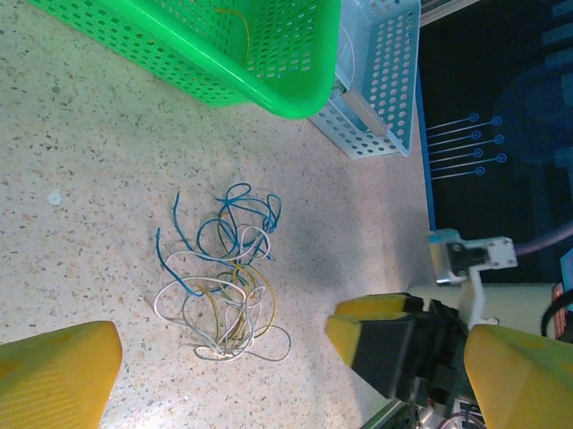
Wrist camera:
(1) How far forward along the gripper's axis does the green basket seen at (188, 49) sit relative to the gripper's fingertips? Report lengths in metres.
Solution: Approximately 0.140 m.
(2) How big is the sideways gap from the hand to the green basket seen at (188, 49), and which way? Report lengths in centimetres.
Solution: Estimate: 5.7 cm left.
